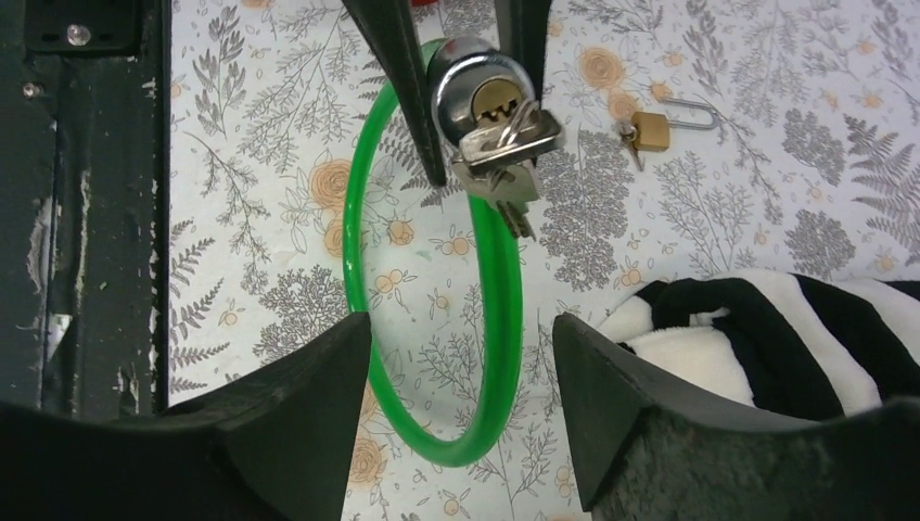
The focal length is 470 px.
**43 mm forward along the gripper axis — would that still leave it short of the striped cloth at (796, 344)? (yes/no)**
yes

**Is the target, the striped cloth, left or right of where the fingers are? Use a full sentence.**
To reach the striped cloth, the hand has to go right.

